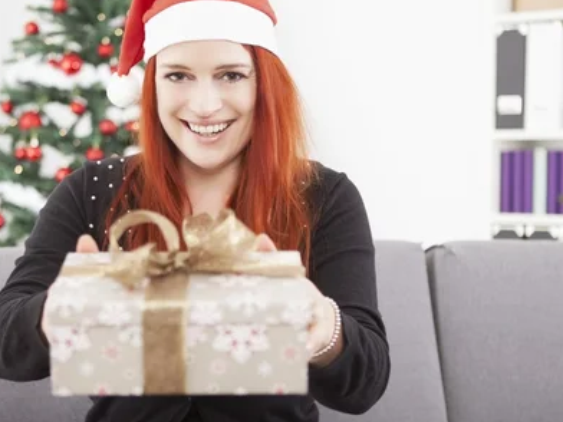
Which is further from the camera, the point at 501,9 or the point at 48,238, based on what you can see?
the point at 501,9

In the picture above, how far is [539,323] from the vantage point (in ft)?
6.04

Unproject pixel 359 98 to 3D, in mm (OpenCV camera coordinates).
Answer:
(353, -509, 4427)

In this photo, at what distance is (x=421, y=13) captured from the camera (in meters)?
4.27

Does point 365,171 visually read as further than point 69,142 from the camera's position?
Yes

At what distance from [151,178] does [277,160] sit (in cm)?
20

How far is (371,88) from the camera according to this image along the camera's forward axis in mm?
4395

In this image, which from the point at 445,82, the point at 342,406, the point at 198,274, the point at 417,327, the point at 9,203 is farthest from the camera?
the point at 445,82

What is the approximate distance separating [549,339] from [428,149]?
2.50 m

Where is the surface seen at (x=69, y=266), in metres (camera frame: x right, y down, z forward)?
(-0.24, 0.06, 1.08)

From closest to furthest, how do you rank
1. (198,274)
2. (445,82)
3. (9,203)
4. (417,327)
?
(198,274) < (417,327) < (9,203) < (445,82)

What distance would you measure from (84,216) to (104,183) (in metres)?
0.06

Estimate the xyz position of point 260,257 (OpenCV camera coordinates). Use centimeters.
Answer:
(-2, 5, 109)

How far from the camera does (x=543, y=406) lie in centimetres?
180

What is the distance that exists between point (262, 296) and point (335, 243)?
0.45 metres

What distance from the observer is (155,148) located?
1.51m

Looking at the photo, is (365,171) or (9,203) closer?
(9,203)

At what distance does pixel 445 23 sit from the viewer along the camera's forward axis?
420 centimetres

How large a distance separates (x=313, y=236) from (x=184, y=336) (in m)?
0.51

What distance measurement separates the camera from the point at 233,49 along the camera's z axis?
4.72ft

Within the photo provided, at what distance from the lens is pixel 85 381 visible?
995 mm

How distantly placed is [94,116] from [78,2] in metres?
0.40

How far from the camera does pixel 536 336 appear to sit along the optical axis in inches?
72.2
